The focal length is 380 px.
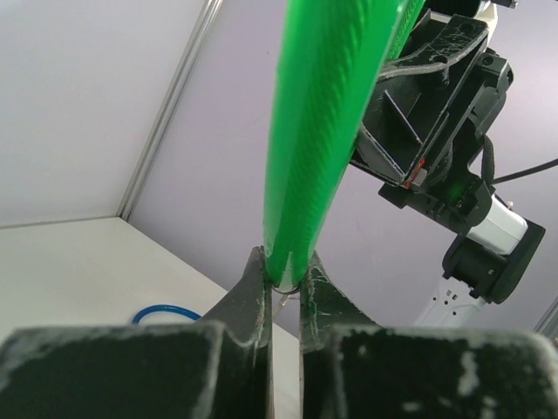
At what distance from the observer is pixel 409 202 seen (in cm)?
36.0

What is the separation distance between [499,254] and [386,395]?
21.34 inches

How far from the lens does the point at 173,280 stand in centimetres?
85.5

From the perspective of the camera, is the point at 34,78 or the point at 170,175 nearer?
the point at 34,78

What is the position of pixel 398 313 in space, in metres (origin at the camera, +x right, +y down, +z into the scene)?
(0.266, 0.233, 0.826)

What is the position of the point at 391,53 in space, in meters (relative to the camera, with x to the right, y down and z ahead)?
(0.056, -0.077, 0.183)

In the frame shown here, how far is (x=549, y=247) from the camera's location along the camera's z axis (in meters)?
0.75

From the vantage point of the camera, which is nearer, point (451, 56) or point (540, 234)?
point (451, 56)

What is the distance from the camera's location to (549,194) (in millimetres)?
749

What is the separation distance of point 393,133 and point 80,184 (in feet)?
2.87

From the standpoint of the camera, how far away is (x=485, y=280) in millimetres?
493

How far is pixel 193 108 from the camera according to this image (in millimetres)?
997

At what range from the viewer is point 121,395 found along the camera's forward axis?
1.23 inches

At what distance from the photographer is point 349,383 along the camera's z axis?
0.102 ft

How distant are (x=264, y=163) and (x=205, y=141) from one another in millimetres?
176

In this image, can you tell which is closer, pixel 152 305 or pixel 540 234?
pixel 540 234

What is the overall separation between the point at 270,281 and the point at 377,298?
2.679 ft
